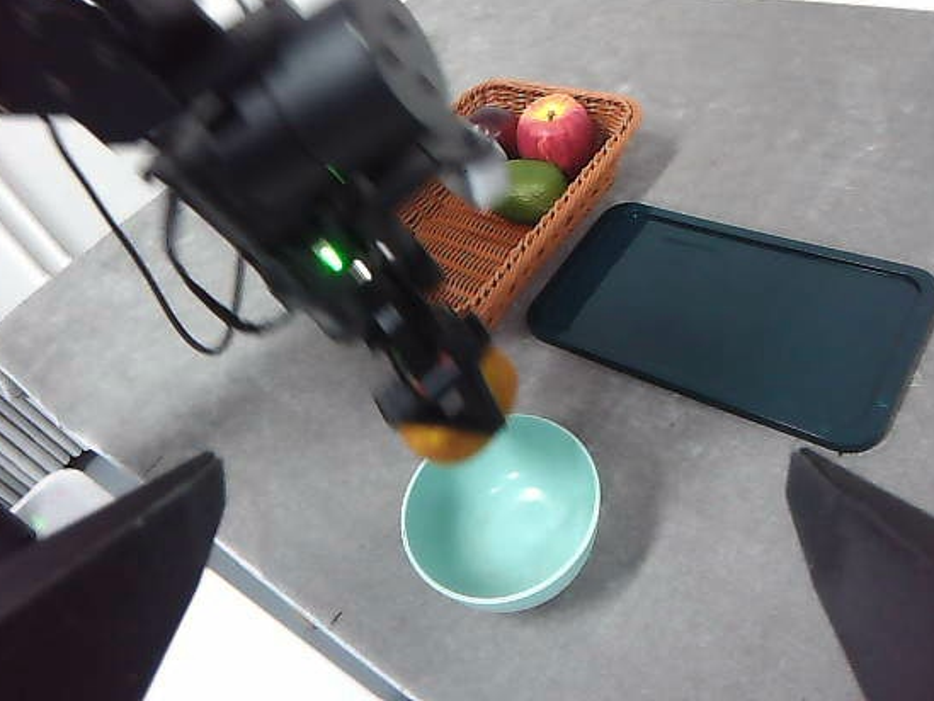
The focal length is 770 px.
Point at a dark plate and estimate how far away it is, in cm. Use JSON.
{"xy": [734, 320], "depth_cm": 56.2}
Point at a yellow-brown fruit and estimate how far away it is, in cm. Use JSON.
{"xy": [531, 193], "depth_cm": 64.1}
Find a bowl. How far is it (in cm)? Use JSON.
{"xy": [504, 535], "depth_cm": 48.7}
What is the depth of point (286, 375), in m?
0.639
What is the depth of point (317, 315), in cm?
35.2
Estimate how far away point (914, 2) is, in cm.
78.0
